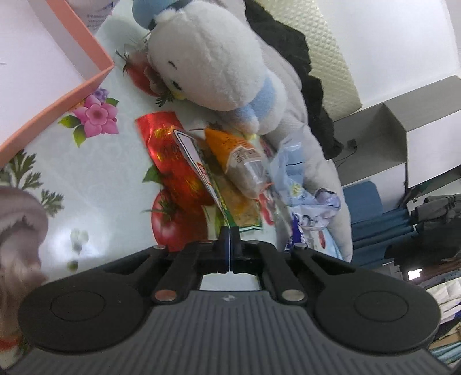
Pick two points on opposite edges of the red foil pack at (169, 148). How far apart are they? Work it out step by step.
True size ≈ 9.8 cm
Endpoints: (154, 112), (195, 211)
Size in the image = √((195 - 154)² + (211 - 112)²) = 107 px
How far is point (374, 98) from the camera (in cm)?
158.8
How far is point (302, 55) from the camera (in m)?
0.670
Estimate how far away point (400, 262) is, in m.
1.179
